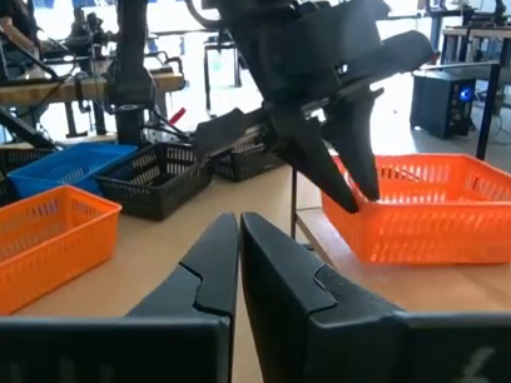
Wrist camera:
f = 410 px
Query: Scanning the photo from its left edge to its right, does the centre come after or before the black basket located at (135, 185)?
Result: after
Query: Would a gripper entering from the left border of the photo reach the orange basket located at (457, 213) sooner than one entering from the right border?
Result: no
